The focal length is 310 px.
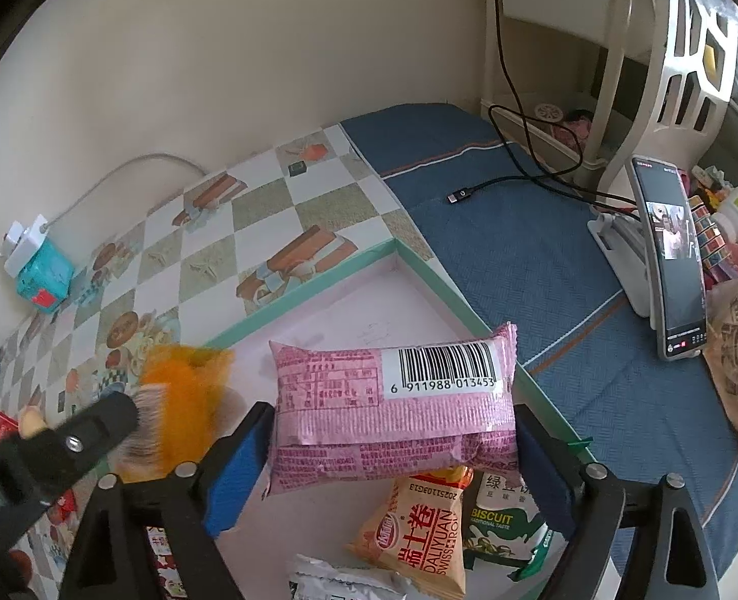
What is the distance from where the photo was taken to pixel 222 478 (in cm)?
6.5

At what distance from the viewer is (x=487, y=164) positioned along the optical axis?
0.298 metres

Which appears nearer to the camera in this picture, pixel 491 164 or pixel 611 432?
pixel 611 432

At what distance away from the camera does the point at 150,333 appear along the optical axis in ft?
0.762

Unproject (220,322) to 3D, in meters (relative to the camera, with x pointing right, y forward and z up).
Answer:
(-0.118, 0.226, -0.017)

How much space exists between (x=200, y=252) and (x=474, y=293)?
25.6 cm

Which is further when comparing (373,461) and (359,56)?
(359,56)

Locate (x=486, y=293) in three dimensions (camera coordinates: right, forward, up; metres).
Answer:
(0.084, 0.212, 0.005)

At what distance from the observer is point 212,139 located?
1.100 feet

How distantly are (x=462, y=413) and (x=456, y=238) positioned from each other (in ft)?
0.603

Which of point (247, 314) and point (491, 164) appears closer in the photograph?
point (247, 314)

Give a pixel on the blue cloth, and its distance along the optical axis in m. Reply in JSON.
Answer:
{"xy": [560, 265], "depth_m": 0.217}

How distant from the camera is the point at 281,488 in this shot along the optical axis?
89 mm

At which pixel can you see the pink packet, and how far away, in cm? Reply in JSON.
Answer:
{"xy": [393, 407], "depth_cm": 8.6}

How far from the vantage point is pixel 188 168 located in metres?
0.347

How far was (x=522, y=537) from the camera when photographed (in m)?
0.096

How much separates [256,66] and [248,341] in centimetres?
33.4

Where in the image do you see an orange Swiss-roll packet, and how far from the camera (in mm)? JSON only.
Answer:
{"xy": [423, 529], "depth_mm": 104}

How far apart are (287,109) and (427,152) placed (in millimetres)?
199

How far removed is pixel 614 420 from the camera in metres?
0.146
